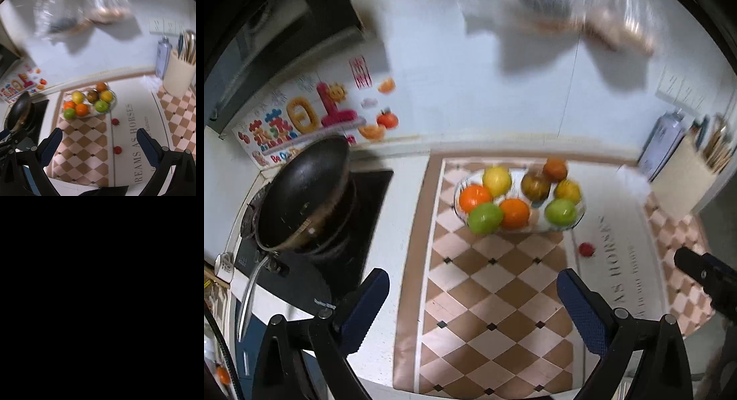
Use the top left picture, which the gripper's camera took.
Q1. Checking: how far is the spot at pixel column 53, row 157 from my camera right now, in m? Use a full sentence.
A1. In camera coordinates, the spot at pixel column 53, row 157 has a depth of 0.341m.

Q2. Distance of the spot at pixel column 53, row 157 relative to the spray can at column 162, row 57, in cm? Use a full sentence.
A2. In the real scene, the spray can at column 162, row 57 and the spot at pixel column 53, row 157 are separated by 71.7cm, point to point.

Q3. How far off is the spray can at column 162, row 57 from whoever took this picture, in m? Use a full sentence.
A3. In this image, the depth of the spray can at column 162, row 57 is roughly 0.350m.

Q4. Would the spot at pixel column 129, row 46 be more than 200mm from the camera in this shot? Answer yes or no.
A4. yes

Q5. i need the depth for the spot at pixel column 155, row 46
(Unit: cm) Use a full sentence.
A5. Measured from the camera, the spot at pixel column 155, row 46 is 38.2cm away.

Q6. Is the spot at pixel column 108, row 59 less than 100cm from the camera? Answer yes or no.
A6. yes

